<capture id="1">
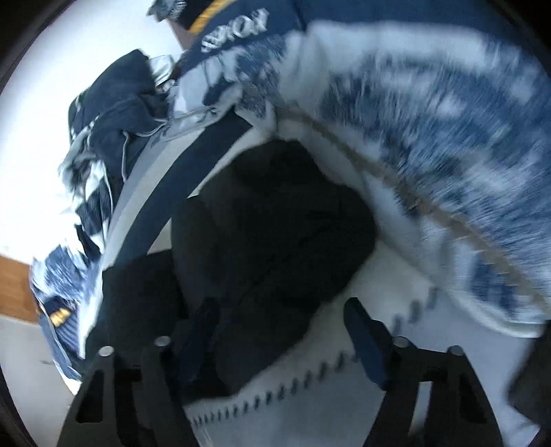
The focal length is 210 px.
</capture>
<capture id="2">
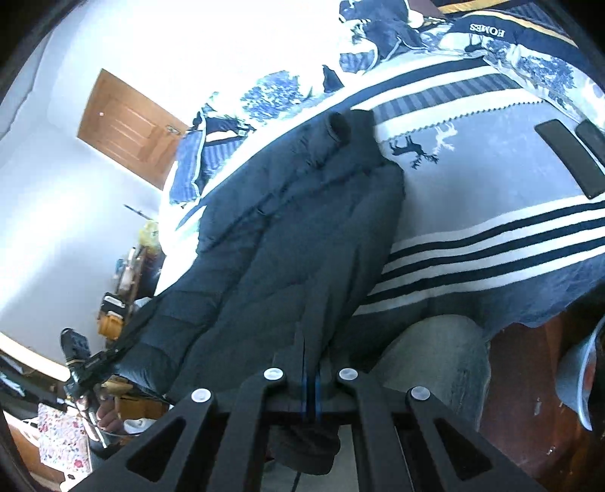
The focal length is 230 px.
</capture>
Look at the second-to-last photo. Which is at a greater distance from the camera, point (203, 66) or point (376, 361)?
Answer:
Point (203, 66).
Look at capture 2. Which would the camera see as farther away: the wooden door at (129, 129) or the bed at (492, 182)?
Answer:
The wooden door.
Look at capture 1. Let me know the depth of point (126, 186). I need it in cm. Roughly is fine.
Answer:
39 centimeters.
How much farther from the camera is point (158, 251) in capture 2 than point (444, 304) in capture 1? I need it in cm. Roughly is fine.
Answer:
163 centimeters.
